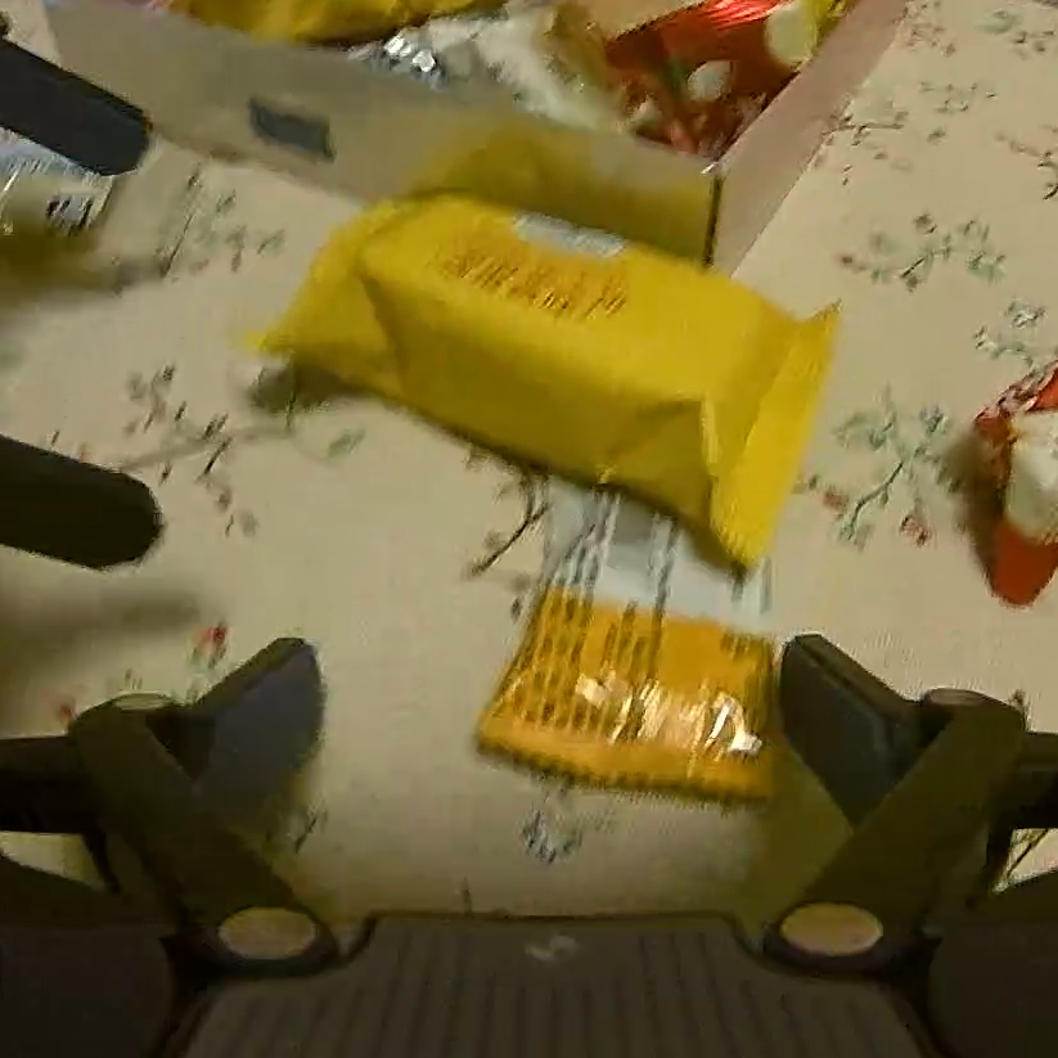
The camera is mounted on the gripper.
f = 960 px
Operator: What distance separates the yellow waffle pack at (600, 361) from the box at (358, 129)? Report lengths in centimetres.
Robot: 11
Operator: the yellow waffle pack at (600, 361) how wide
Report lengths in centimetres.
Robot: 5
Operator: how long the yellow waffle pack at (600, 361) in real life
Report lengths in centimetres.
Robot: 10
Operator: Which one is more in the foreground, the yellow waffle pack at (600, 361) or the box at (358, 129)?
Robot: yellow waffle pack
